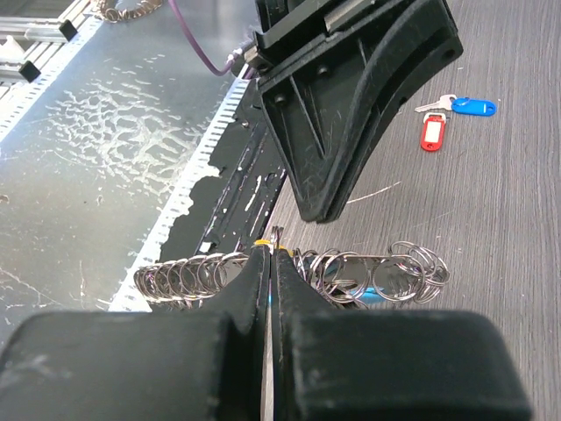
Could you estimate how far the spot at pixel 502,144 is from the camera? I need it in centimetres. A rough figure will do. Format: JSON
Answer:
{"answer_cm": 38}
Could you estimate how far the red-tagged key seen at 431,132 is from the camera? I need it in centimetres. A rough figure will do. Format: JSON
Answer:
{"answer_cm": 40}
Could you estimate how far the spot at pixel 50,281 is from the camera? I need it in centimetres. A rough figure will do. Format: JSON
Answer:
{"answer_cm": 39}
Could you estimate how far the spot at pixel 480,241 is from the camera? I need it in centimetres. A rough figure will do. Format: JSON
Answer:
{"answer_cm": 33}
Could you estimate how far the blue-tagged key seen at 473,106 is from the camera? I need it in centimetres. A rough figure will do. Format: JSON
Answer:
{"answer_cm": 41}
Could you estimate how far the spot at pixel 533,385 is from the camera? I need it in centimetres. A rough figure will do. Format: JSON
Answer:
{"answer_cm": 27}
